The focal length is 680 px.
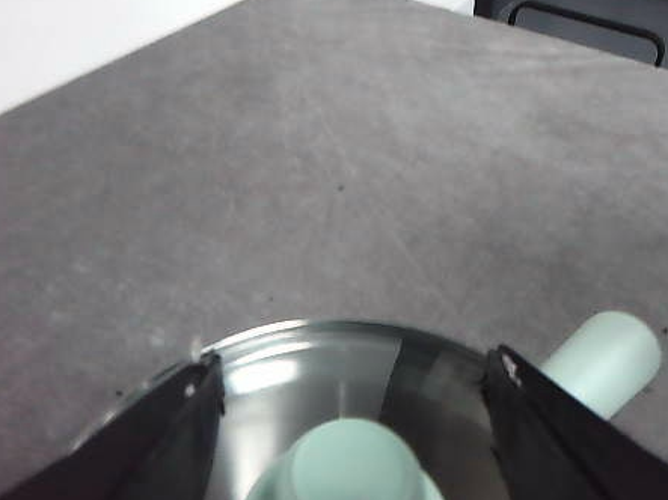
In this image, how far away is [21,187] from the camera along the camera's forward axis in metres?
0.510

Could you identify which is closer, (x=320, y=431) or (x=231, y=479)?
(x=320, y=431)

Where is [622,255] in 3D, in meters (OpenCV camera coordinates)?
(0.204, 0.004, 0.481)

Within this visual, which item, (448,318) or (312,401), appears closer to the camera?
(312,401)

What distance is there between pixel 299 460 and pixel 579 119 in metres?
0.544

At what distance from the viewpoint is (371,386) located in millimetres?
235

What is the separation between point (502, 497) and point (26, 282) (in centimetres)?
33.5

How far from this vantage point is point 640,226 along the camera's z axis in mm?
505

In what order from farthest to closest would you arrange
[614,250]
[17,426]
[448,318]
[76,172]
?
[76,172] > [614,250] > [448,318] > [17,426]

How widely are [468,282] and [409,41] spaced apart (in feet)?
1.188

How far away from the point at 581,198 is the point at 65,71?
462mm

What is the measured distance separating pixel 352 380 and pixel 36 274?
28.8 centimetres

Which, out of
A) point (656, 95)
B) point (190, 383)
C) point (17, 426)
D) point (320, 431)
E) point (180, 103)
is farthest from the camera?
point (656, 95)

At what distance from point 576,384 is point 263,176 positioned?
1.099 ft

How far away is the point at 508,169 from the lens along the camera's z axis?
21.77 inches

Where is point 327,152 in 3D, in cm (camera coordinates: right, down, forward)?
(-0.5, -8.1, 56.3)

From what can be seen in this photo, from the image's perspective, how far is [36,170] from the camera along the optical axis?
525 mm

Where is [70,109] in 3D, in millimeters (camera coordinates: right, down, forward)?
(-226, -121, 591)

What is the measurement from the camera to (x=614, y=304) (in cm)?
44.6

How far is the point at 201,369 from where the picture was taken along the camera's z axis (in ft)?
0.370

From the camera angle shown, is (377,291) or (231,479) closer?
(231,479)

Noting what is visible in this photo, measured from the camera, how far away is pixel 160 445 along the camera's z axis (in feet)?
0.307

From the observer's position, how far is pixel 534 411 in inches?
3.74
